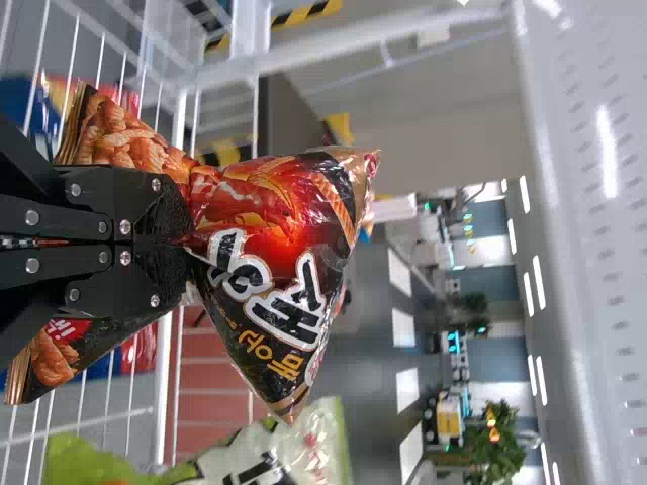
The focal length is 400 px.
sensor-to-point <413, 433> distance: 595 centimeters
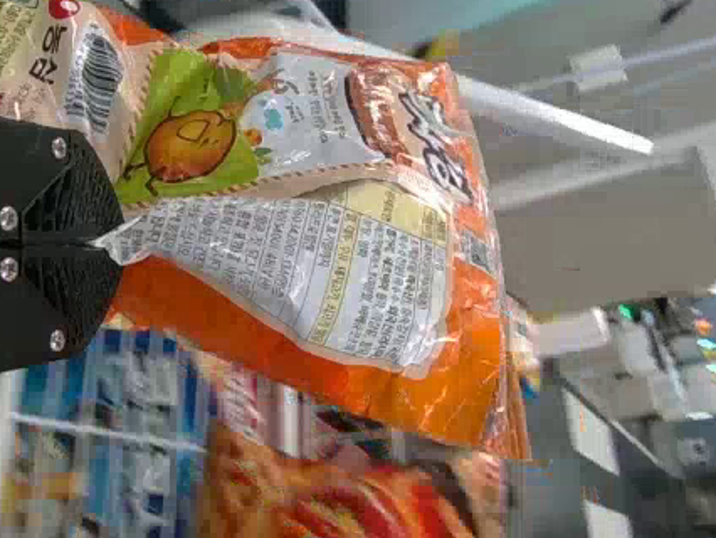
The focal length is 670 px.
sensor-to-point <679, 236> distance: 178 centimeters
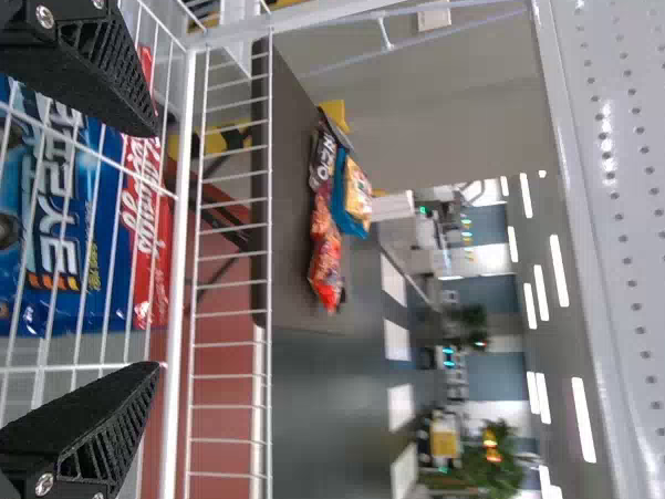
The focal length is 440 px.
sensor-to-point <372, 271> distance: 539 centimeters
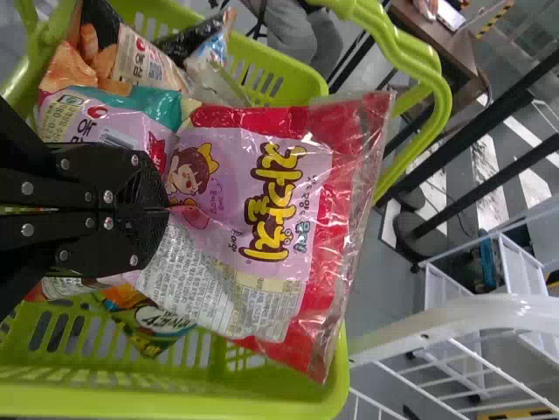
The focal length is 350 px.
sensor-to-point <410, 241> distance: 198 centimeters
